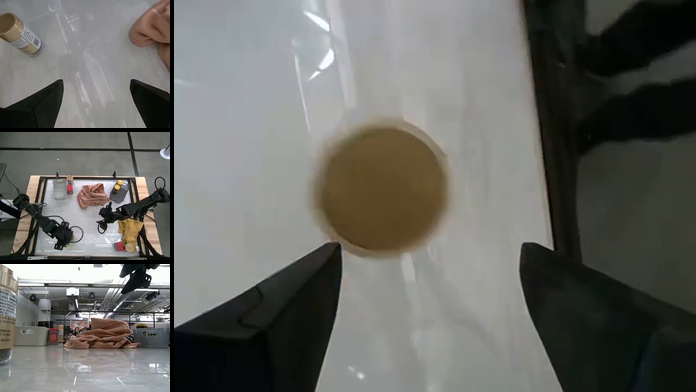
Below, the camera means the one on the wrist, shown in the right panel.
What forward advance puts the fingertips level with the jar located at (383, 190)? Around 43 mm forward.
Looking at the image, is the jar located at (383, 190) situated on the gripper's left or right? The jar located at (383, 190)? left.
